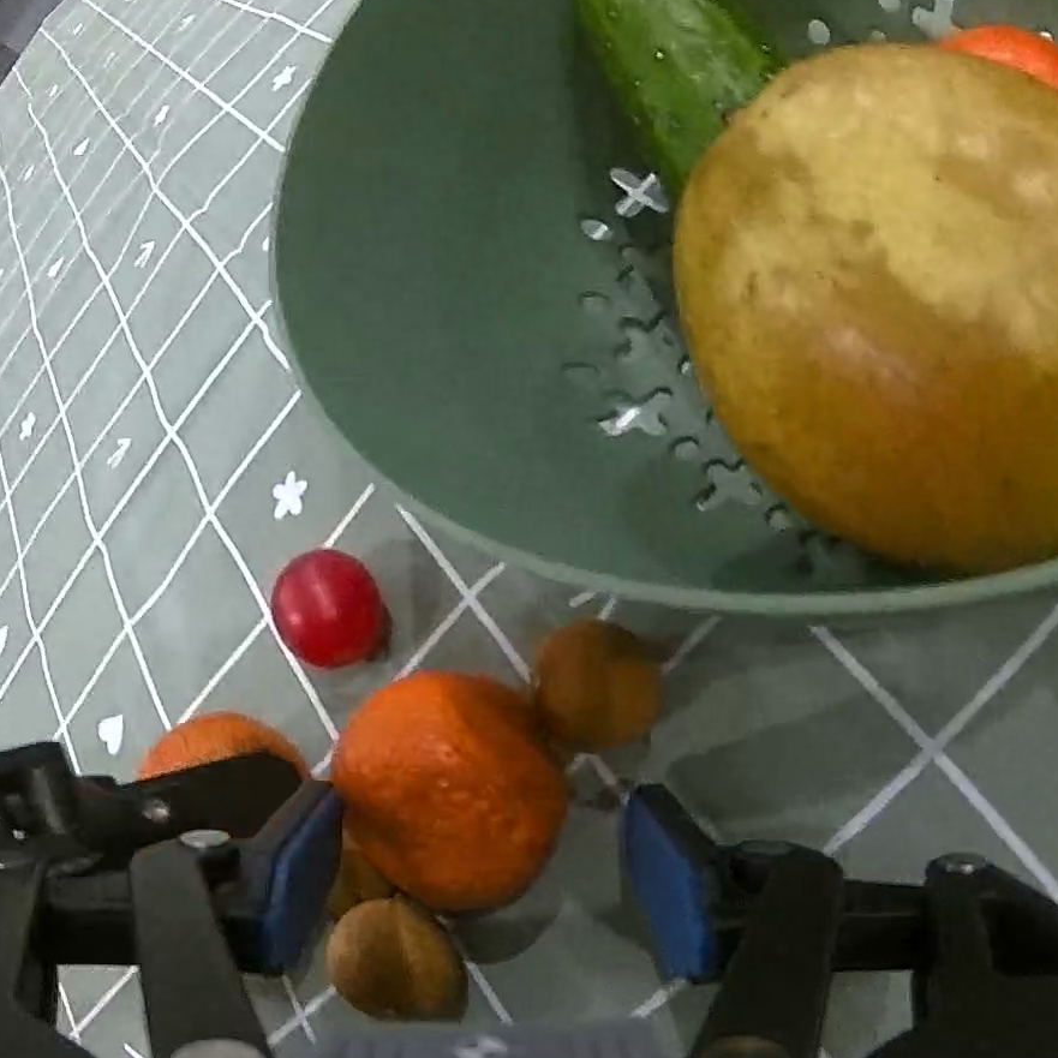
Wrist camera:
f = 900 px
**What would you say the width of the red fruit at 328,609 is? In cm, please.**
2.7

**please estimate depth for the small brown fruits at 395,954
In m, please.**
0.167

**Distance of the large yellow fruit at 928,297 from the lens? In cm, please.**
7.2

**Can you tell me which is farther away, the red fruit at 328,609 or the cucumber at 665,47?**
red fruit

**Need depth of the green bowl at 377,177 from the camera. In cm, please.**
16.3

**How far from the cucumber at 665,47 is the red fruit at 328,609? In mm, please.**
141

